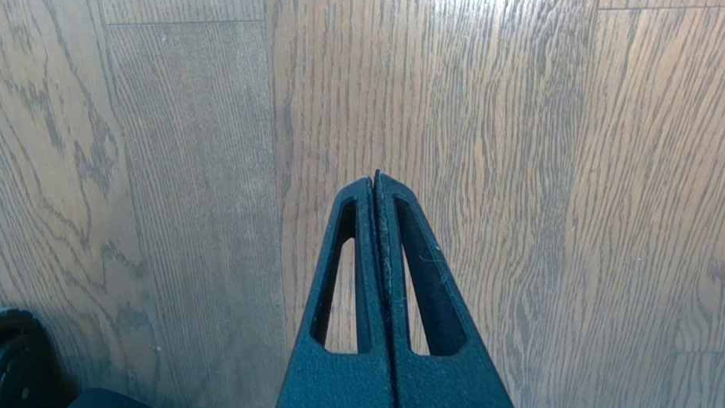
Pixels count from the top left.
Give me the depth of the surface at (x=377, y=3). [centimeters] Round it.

39

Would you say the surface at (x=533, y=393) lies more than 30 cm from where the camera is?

Yes

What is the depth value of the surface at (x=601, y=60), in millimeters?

409

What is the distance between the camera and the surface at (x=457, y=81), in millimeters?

411

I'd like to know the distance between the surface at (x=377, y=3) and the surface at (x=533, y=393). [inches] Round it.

16

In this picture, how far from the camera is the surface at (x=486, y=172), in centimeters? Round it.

44

